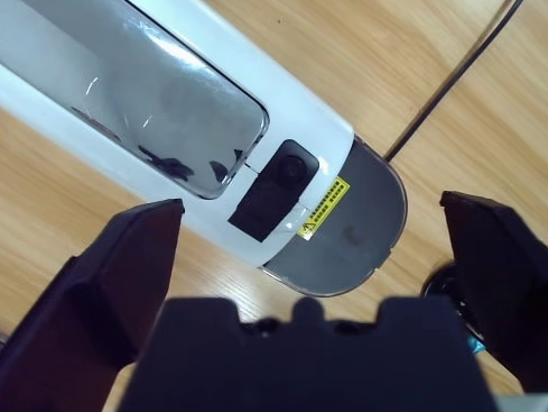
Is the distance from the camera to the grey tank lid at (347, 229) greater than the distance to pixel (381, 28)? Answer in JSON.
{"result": false}
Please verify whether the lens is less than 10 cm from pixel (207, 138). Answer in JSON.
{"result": false}
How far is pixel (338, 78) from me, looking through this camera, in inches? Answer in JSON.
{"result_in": 14.2}
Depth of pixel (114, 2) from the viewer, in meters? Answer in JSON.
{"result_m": 0.142}
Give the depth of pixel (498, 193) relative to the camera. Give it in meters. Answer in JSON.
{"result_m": 0.389}
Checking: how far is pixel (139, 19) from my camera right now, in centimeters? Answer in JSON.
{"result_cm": 14.4}
